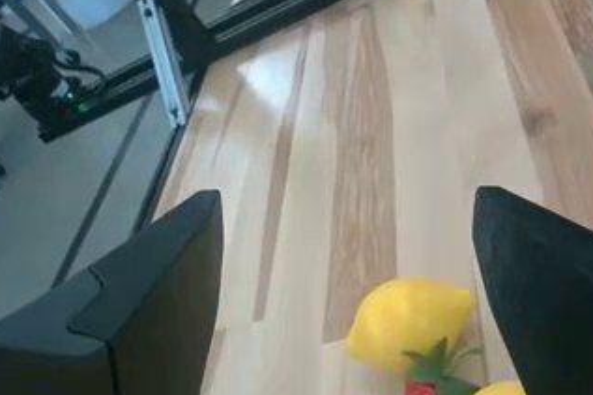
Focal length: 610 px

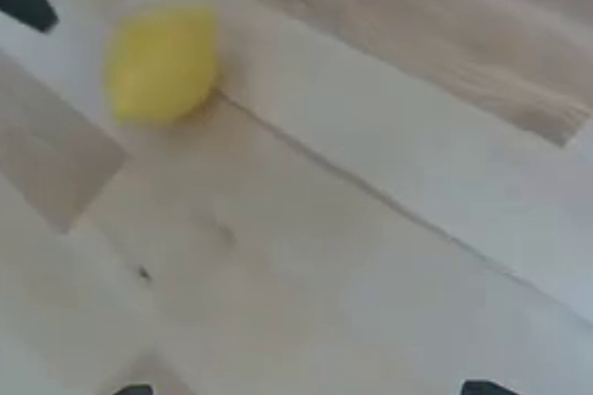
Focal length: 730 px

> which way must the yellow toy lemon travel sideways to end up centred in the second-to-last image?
Left.
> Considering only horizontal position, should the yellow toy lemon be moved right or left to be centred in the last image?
Right.
